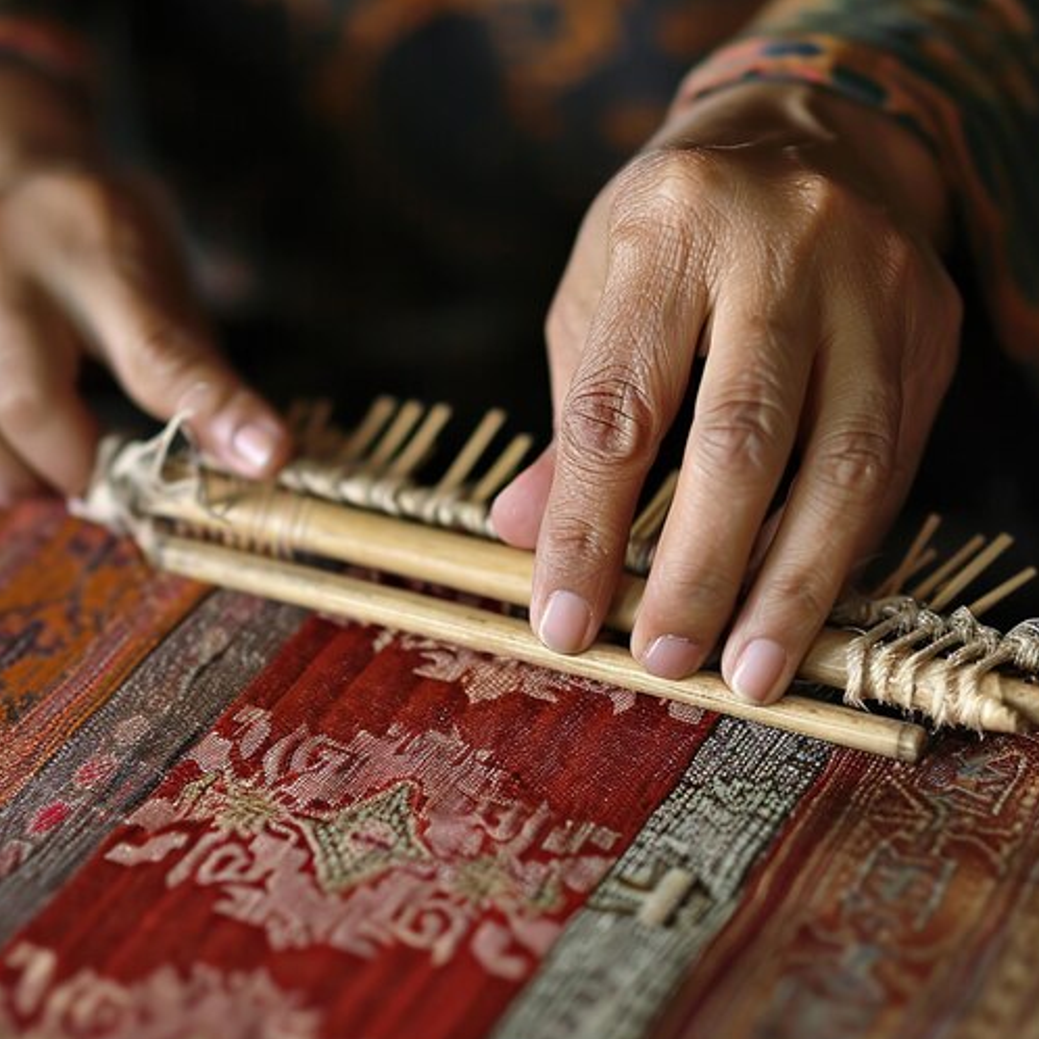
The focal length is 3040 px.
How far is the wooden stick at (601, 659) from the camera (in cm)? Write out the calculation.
Edge pixels: (156, 547), (925, 748)
Actual span ~ 16.8 cm
Apparent span = sqrt((925 - 156)**2 + (748 - 547)**2) = 795 px
Depth = focal length * actual span / apparent span = 3040 * 16.8 / 795 = 64.2 cm
